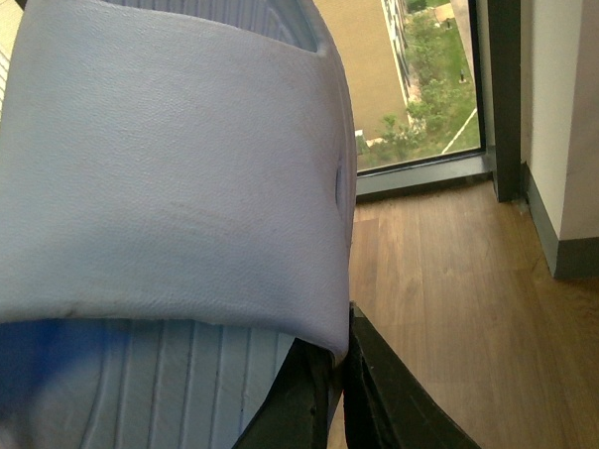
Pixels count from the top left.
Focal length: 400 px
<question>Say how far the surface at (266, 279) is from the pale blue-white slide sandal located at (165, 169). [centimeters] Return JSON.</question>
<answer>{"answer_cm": 3}</answer>
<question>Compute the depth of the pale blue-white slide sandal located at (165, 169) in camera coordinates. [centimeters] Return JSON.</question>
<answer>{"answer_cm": 7}</answer>
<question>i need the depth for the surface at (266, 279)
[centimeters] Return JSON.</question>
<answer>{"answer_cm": 7}</answer>
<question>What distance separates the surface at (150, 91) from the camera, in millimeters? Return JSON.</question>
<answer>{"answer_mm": 78}</answer>
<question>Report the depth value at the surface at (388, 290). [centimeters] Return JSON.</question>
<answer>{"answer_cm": 89}</answer>
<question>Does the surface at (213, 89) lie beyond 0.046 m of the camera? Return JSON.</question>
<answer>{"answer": true}</answer>
